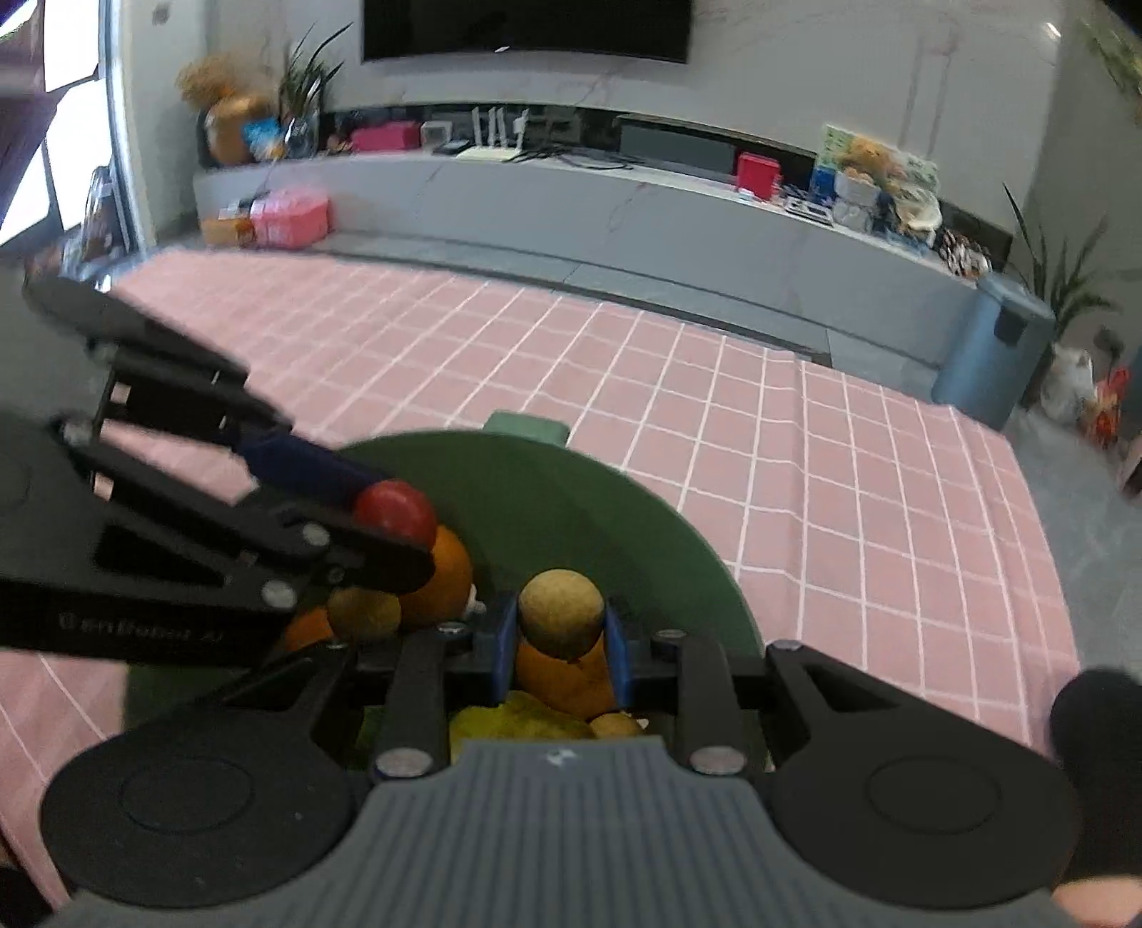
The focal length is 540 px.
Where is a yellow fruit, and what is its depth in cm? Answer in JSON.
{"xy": [514, 722], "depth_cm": 14.7}
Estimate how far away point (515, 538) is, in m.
0.219
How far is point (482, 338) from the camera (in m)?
0.418
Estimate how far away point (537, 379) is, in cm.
37.7
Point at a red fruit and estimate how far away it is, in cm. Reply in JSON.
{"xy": [395, 509], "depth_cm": 16.0}
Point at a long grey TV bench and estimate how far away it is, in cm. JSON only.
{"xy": [571, 208], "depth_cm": 151.6}
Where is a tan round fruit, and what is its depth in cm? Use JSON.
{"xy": [561, 623], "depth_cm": 13.8}
